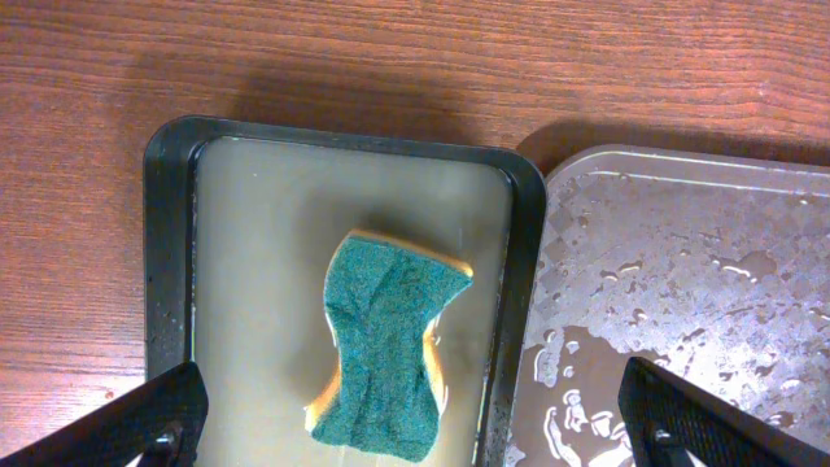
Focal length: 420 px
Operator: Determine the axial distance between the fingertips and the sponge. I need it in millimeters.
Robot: Something like 109 millimeters.
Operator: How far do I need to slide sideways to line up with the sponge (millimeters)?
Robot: Around 11 millimeters to the left.
